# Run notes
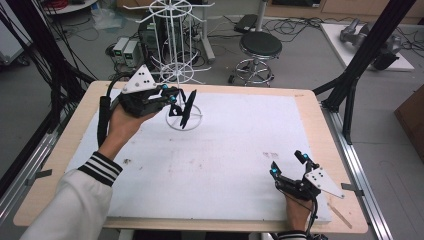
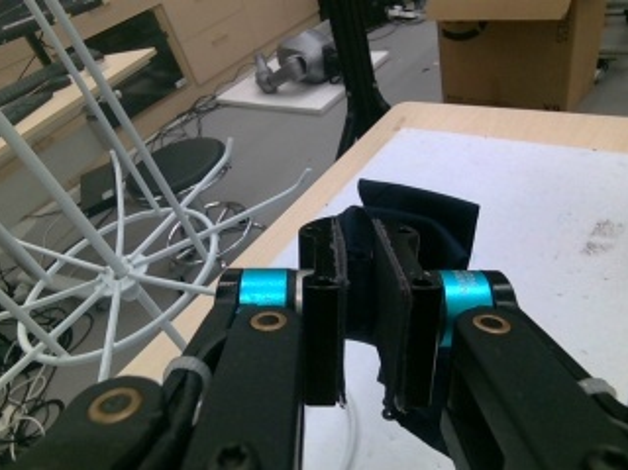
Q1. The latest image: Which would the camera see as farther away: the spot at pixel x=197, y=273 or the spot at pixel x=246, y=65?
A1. the spot at pixel x=246, y=65

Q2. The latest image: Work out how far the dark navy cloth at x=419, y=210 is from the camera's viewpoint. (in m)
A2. 0.14 m

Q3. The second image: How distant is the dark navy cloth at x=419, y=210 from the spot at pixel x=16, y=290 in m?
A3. 1.99 m

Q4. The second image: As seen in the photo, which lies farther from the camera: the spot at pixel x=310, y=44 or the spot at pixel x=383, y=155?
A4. the spot at pixel x=310, y=44

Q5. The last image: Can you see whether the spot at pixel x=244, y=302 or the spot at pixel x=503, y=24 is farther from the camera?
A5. the spot at pixel x=503, y=24

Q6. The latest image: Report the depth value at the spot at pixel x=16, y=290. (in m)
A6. 1.70 m

